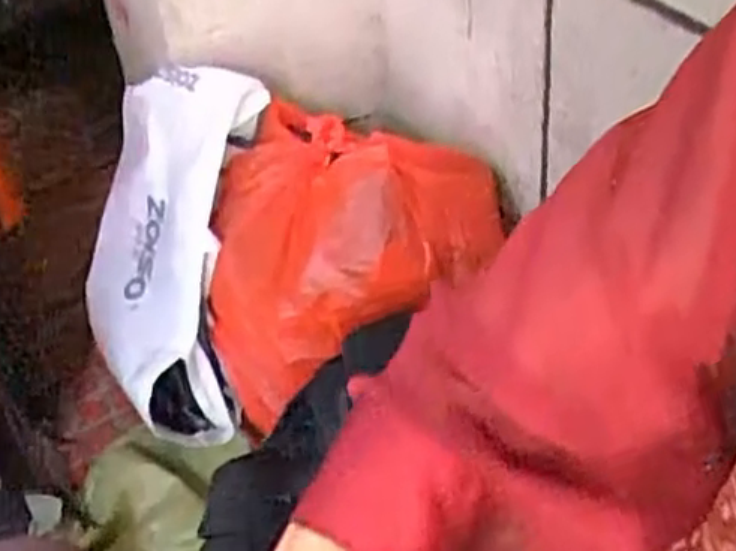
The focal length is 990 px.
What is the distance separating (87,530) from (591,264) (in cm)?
69.0

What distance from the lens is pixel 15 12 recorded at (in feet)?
3.655

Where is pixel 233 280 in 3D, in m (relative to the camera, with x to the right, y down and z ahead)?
(-0.123, 0.005, 0.904)

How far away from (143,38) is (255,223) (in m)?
0.325

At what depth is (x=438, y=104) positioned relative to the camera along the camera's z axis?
999 millimetres

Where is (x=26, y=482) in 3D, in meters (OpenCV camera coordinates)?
(-0.329, 0.200, 0.958)

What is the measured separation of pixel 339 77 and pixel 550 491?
825 mm

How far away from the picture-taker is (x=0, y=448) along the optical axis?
37.86 inches

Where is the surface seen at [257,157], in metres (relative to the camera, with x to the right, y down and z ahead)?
(-0.101, -0.107, 0.902)

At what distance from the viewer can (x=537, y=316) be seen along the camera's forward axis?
0.337m

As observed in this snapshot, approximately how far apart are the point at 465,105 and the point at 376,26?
149 mm

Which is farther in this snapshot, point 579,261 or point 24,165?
point 24,165

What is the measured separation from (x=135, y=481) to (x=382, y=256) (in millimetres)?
314

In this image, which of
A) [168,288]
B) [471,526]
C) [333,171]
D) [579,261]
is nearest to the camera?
[579,261]

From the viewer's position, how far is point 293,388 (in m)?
0.878

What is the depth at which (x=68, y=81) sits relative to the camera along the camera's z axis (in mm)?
1136

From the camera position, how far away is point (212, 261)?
909 mm

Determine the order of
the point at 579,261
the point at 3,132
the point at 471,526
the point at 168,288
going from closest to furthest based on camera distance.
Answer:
the point at 579,261 < the point at 471,526 < the point at 168,288 < the point at 3,132

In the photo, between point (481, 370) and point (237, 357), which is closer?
point (481, 370)

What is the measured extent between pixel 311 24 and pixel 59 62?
0.298 m

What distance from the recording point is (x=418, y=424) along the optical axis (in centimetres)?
36.1

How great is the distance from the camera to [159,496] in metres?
0.902
